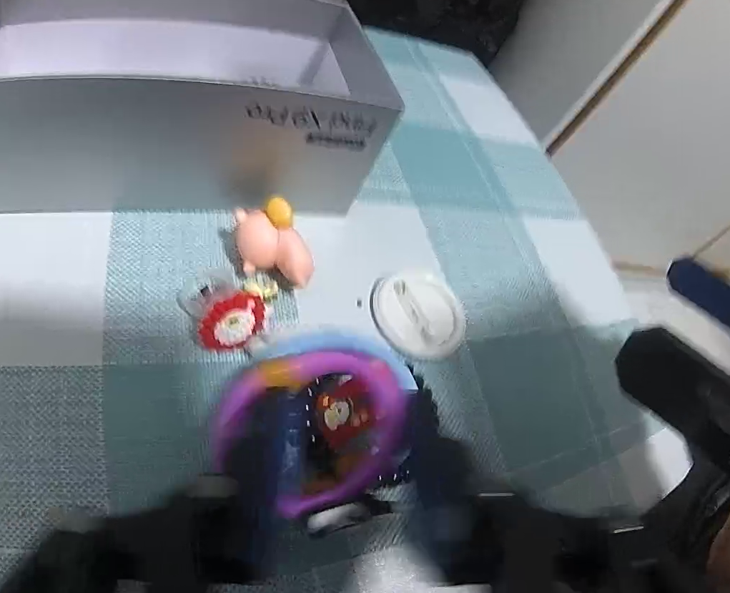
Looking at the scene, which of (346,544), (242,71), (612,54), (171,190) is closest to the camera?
(346,544)

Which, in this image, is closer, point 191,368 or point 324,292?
point 191,368

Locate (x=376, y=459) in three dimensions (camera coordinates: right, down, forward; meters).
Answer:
(0.003, 0.045, 0.116)

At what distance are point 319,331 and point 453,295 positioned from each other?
6.5cm

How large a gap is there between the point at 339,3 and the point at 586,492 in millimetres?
260

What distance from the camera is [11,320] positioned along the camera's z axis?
0.113m

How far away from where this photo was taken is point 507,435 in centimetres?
16.6

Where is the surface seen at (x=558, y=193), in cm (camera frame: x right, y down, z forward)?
(13.6, -7.1, 28.2)

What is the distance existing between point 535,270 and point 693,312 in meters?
1.452

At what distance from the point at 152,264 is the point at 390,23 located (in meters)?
0.473

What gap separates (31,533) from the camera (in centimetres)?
8.5

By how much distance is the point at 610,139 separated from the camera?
47.2 cm

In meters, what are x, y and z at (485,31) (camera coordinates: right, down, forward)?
(0.143, -0.307, 0.432)

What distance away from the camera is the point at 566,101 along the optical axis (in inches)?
16.73

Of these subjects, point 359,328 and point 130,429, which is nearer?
point 130,429

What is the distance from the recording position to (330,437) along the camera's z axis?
12.2cm

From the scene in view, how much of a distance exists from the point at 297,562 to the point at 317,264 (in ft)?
0.364

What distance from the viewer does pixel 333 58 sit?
0.650ft

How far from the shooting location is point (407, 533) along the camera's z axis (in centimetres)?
13.1

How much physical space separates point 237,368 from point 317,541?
62 millimetres

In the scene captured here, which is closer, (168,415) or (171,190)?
(168,415)

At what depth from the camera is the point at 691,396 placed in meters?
0.073

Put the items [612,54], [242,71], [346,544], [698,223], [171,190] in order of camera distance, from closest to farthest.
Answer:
[346,544], [171,190], [242,71], [612,54], [698,223]
